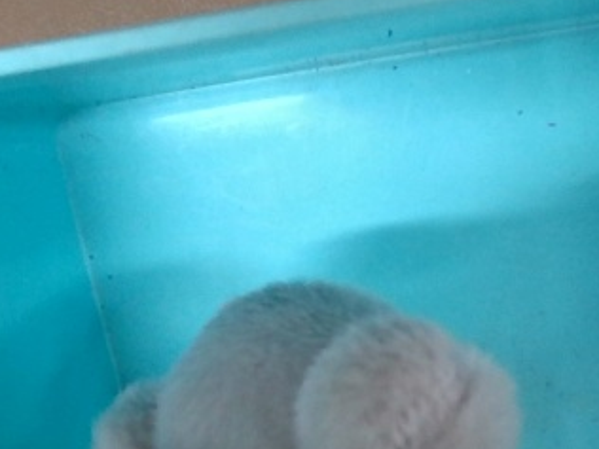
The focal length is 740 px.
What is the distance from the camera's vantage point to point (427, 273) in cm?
21.3

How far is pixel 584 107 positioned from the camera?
195 millimetres

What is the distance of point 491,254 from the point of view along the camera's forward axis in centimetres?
20.9

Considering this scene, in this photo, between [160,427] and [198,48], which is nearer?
[198,48]

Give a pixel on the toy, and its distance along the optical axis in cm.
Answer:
(326, 434), 12.1 cm

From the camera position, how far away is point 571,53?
193 mm

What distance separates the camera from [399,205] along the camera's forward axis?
21.0 cm

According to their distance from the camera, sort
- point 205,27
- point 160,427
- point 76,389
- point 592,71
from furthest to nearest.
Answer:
point 76,389
point 592,71
point 160,427
point 205,27

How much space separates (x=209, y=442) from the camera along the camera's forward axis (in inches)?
5.14

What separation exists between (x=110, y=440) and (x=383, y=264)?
0.095 meters

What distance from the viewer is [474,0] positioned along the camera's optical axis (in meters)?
0.098

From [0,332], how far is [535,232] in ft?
0.473

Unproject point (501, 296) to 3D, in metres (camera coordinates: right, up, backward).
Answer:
(0.059, -0.021, -0.211)

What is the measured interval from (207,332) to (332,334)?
2.5 cm

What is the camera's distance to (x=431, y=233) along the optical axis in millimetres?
210

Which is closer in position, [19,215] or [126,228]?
[19,215]

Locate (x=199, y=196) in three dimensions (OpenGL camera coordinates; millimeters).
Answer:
(-29, 8, -219)

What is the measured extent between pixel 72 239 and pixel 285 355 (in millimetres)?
109
